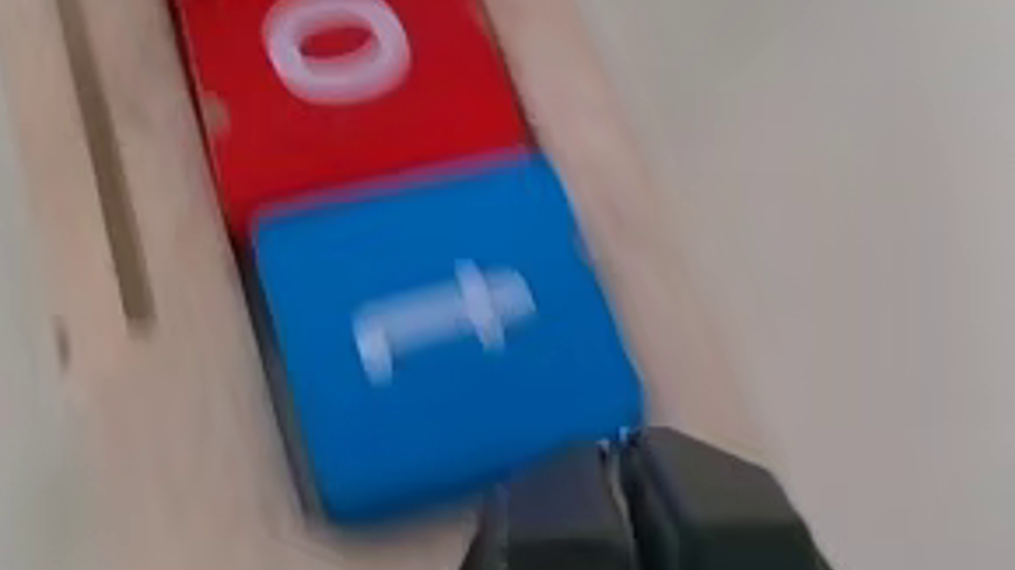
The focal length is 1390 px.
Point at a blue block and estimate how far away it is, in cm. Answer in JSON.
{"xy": [446, 337], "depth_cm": 12.0}
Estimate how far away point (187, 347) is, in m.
0.125
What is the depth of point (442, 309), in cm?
12.1
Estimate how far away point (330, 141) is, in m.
0.129
